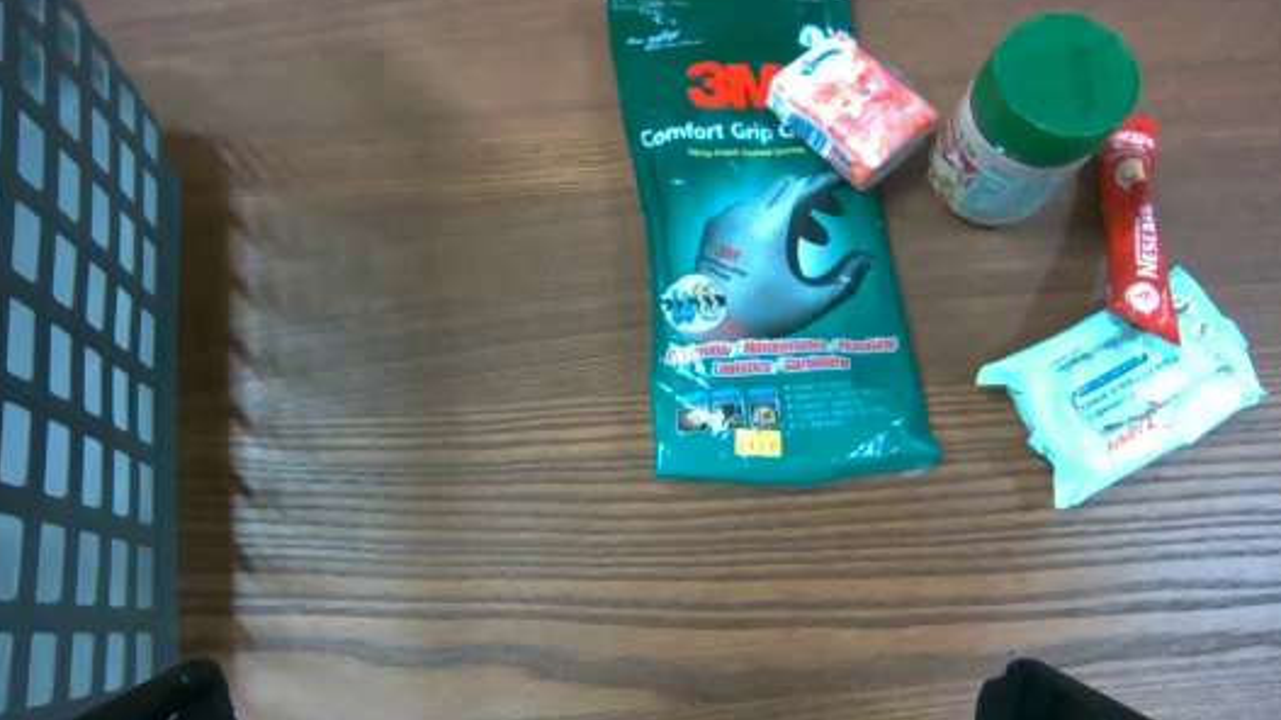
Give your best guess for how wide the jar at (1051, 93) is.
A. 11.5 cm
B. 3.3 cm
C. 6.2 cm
C.

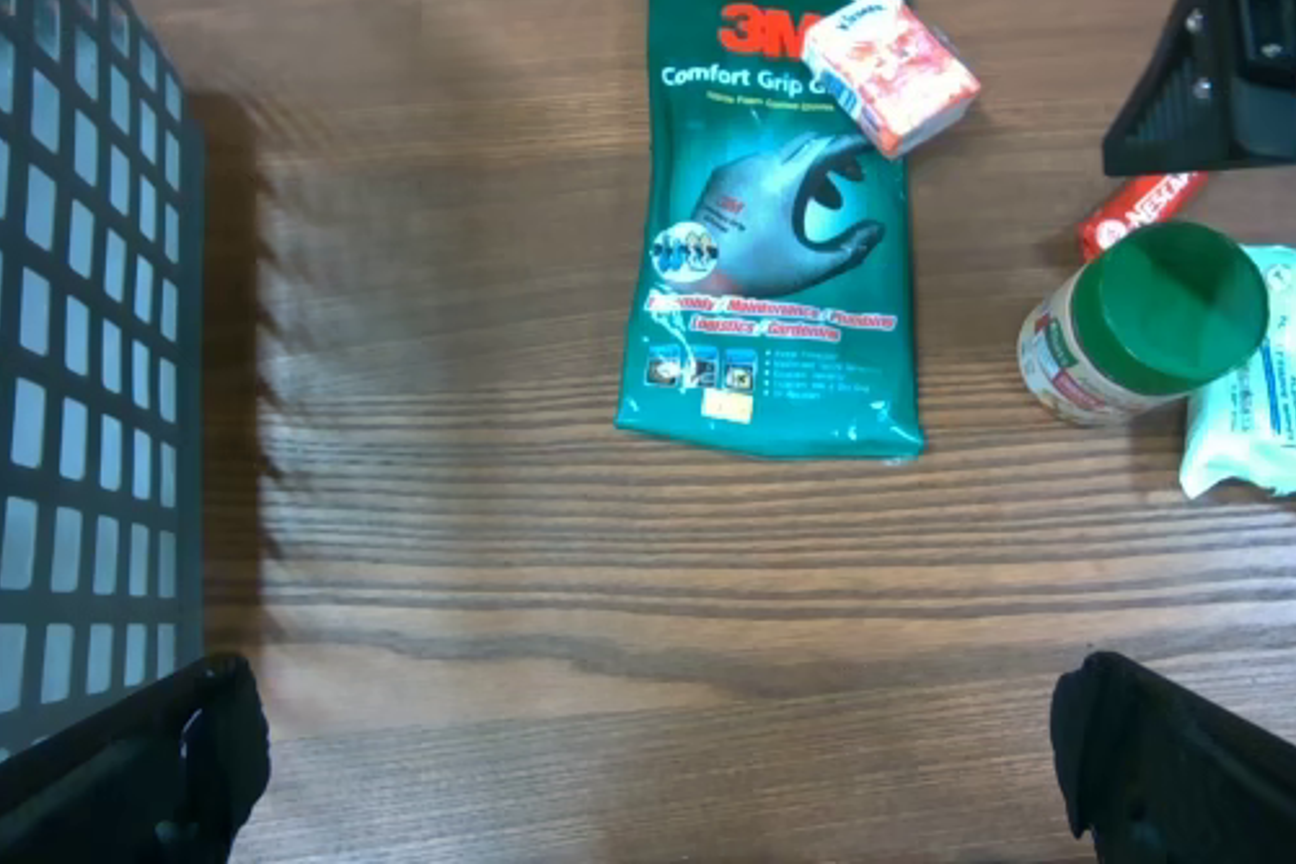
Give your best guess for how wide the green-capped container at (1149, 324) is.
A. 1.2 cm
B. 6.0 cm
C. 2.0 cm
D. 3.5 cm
B.

